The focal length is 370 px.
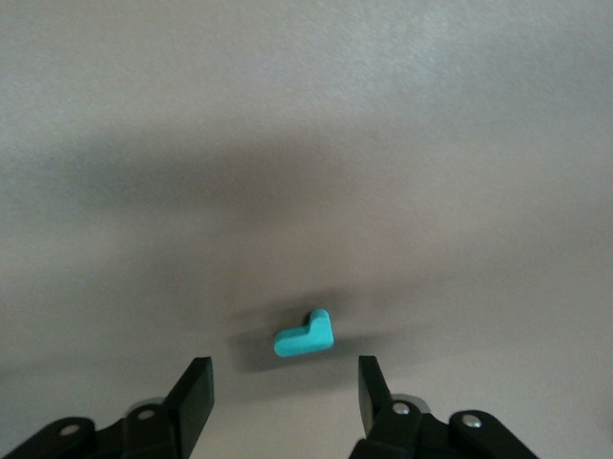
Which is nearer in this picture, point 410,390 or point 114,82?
point 114,82

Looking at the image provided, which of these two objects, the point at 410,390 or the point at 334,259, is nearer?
the point at 334,259

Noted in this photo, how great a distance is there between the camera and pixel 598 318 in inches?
6.66

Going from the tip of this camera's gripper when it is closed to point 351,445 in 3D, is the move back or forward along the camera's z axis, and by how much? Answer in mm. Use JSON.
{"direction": "forward", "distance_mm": 23}

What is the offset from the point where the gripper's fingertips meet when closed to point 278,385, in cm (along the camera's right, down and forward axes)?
(-0.4, 0.9, 0.9)

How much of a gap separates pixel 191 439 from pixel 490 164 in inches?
5.85

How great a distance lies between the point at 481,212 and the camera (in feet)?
0.491

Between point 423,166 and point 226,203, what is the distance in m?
0.077

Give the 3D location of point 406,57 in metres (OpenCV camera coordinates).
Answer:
(0.034, -0.062, 0.129)

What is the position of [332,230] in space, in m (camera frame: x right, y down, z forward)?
(0.009, -0.001, 0.149)

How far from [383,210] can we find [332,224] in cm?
2.1

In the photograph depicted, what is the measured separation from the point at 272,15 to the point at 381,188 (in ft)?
0.236

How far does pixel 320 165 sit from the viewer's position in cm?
14.1

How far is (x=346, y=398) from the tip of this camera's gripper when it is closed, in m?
0.035

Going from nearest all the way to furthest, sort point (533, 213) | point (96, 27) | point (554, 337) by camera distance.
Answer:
point (96, 27) → point (533, 213) → point (554, 337)

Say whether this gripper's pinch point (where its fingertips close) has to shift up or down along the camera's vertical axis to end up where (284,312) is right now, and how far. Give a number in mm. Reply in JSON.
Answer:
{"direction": "up", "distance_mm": 28}

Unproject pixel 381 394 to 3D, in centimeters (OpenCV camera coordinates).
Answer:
(2.4, 5.3, 12.2)

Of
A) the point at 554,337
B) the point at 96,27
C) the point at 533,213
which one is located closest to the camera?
the point at 96,27

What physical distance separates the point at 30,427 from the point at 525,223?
0.242 m

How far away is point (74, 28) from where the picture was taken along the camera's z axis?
0.400 ft

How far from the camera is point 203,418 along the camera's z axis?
0.466 feet

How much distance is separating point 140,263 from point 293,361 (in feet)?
0.260

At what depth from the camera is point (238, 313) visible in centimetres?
15.9

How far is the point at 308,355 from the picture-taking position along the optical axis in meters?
0.168

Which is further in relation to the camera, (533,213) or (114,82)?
(533,213)

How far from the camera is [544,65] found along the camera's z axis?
133mm

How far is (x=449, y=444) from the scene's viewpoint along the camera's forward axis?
102mm
